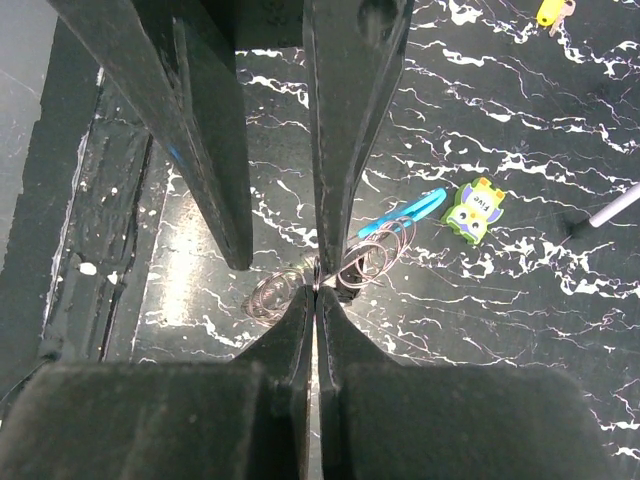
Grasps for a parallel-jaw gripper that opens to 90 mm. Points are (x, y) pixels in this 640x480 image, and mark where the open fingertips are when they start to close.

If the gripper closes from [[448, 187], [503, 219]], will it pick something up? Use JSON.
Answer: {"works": true}

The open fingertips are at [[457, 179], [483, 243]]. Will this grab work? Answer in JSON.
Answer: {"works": true}

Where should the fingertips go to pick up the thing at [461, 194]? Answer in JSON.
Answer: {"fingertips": [[446, 191], [495, 228]]}

